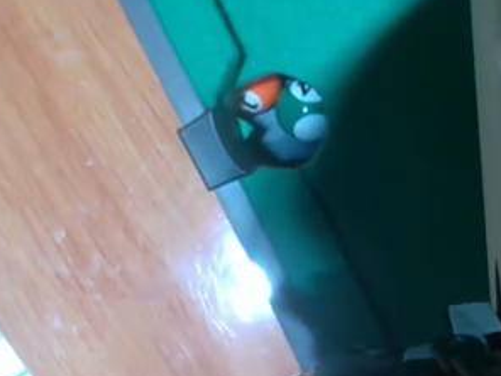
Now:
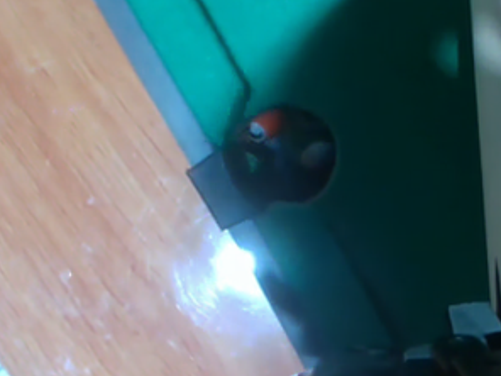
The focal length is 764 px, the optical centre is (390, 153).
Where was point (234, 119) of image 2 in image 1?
[227, 84]
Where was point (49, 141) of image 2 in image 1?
[52, 102]
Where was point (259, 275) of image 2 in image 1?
[243, 237]
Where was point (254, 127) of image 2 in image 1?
[250, 97]
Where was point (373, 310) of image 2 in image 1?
[353, 279]
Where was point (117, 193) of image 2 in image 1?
[115, 157]
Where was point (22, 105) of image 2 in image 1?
[28, 66]
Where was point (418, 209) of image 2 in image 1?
[405, 183]
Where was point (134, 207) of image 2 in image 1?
[130, 171]
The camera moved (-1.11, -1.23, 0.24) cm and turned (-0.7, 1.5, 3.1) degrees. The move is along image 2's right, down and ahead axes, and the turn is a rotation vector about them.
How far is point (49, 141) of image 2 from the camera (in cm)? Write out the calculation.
In image 1: (52, 102)
Lens distortion: small
Without the rotation = (52, 102) rotated by (0.7, -1.5, -3.1) degrees = (25, 111)
Parallax in y = 111 − 141 = -30 px
Pixels from centre = 111 − 153 = -42 px
Depth = (focal length × move down − pixels from centre × move ahead) / parallax = (764 × (-1.23) − (-42) × 0.24) / (-30) = (-939.72 − (-10.08)) / (-30) = -929.64 / (-30) = 31.0 cm
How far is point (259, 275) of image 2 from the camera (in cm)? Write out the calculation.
In image 1: (243, 237)
Lens distortion: small
Without the rotation = (243, 237) rotated by (0.7, -1.5, -3.1) degrees = (227, 236)
Parallax in y = 236 − 275 = -39 px
Pixels from centre = 236 − 153 = 83 px
Depth = (focal length × move down − pixels from centre × move ahead) / parallax = (764 × (-1.23) − 83 × 0.24) / (-39) = (-939.72 − 19.92) / (-39) = -959.64 / (-39) = 24.6 cm
